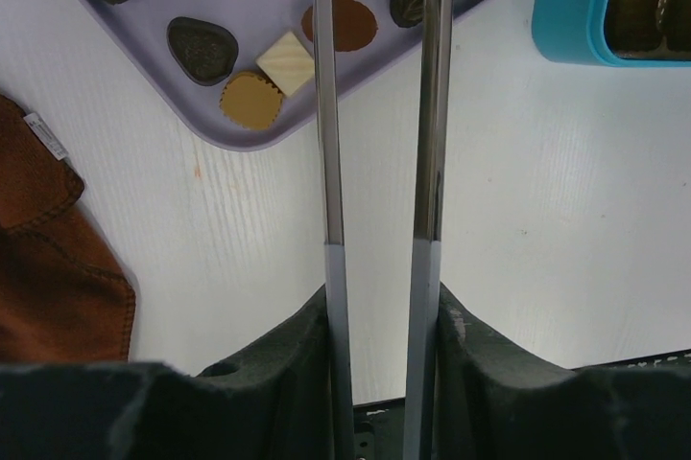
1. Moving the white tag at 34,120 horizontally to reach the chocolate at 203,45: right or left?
right
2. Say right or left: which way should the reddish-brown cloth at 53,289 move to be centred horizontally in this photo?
right
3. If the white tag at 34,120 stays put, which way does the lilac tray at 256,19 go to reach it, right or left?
left
